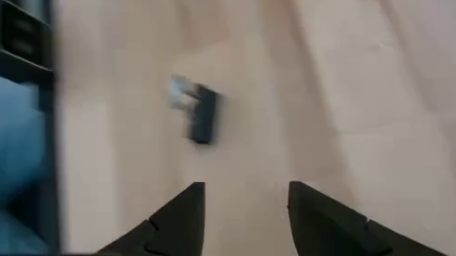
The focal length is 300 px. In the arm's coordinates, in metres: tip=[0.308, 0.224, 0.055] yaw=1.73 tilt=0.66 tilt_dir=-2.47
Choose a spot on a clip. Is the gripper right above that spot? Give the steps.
Clip: at (202, 114)
Going straight down, the gripper lands at: (275, 198)
Error right in the image ≈ -0.040 m
Error up in the image ≈ 0.049 m
Image right, in the arm's axes = (cos(yaw), sin(yaw)) = (cos(1.73), sin(1.73)) = (-0.159, 0.987)
Image up, in the arm's axes = (-sin(yaw), cos(yaw)) = (-0.987, -0.159)
Move = error right × image right + error up × image up = -0.040 × (-0.159, 0.987) + 0.049 × (-0.987, -0.159) = (-0.042, -0.047) m
Goal = tip + move = (0.308, 0.224) + (-0.042, -0.047) = (0.266, 0.177) m
Length of the move = √((-0.042)² + (-0.047)²) = 0.063 m
Lined up (within 0.02 m)? 0.063 ≥ 0.02, so no
